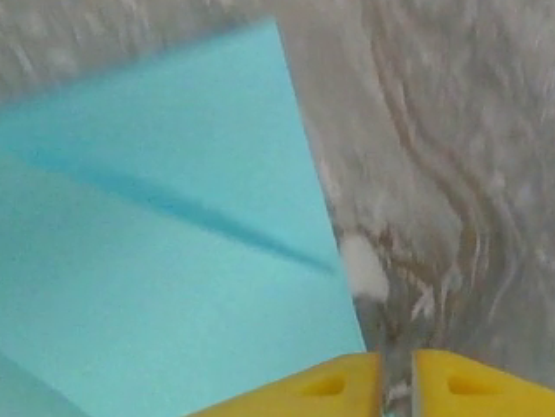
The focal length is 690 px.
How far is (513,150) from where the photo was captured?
0.643 ft

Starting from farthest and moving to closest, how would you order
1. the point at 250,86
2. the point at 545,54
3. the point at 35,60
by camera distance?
the point at 545,54, the point at 250,86, the point at 35,60

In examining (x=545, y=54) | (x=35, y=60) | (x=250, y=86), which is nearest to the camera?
(x=35, y=60)

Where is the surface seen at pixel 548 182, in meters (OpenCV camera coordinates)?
(0.086, -0.008, 0.208)

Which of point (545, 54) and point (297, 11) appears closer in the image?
point (297, 11)

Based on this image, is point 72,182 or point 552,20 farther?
point 552,20

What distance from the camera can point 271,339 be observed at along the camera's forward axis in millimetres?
157

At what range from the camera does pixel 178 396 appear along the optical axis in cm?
14.7

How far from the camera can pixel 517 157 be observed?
19.8 cm

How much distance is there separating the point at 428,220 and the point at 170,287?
0.072 metres

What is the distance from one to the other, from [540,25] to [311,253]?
104mm

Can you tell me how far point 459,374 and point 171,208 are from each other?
7.4cm

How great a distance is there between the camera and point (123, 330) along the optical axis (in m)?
0.138

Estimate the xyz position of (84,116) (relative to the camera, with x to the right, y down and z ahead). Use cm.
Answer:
(-3.4, -1.7, 12.7)

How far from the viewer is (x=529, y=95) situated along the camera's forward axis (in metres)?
0.197

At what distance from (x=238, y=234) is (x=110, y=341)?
0.031 m

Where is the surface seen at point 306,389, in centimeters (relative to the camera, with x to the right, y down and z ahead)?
(0.4, 2.1, 8.2)

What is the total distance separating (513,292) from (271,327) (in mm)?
87

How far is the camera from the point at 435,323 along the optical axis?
0.610 ft

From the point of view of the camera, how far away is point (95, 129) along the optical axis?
0.128 m

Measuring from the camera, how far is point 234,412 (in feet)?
0.253

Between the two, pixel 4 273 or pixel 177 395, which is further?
pixel 177 395

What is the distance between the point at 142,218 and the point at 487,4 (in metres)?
0.112
